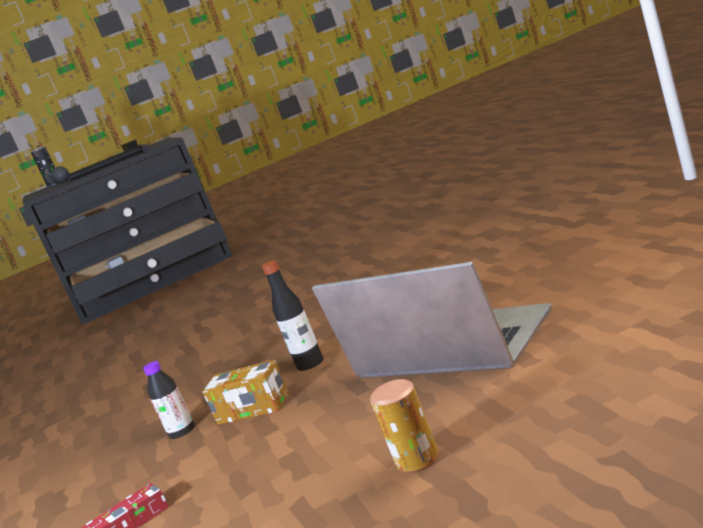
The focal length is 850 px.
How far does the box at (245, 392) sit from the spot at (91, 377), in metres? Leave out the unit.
0.78
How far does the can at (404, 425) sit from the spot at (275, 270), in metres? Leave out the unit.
0.58
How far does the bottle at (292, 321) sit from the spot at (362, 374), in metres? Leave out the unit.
0.20
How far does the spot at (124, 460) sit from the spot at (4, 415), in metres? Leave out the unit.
0.71
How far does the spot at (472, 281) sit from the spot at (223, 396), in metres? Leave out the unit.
0.55
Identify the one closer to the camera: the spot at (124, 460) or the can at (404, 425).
can at (404, 425)
